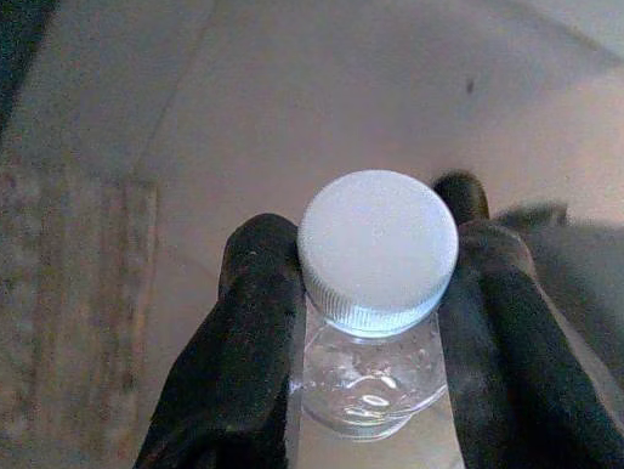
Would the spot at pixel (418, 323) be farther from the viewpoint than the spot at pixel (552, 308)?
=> Yes.
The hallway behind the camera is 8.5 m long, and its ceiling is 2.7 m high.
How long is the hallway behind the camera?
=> The hallway is 8.5 m long.
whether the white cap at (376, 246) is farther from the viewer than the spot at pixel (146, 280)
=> No.
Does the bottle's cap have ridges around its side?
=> Yes, it has fine ridges.
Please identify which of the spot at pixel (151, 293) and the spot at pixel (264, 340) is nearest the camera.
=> The spot at pixel (264, 340).
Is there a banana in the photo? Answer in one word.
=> No
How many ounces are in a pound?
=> 16 ounces
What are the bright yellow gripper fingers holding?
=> The gripper fingers are black, not bright yellow, and they are holding a small bottle.
